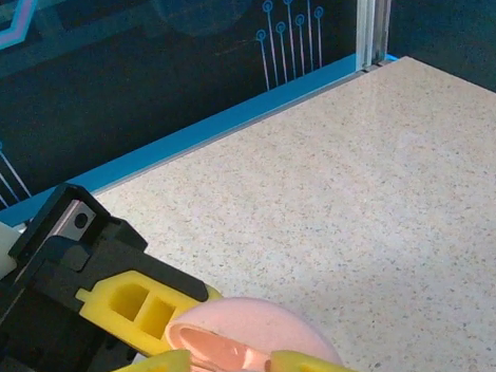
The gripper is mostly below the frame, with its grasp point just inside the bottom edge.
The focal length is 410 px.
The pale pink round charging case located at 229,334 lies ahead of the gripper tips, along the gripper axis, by 0.7 centimeters.
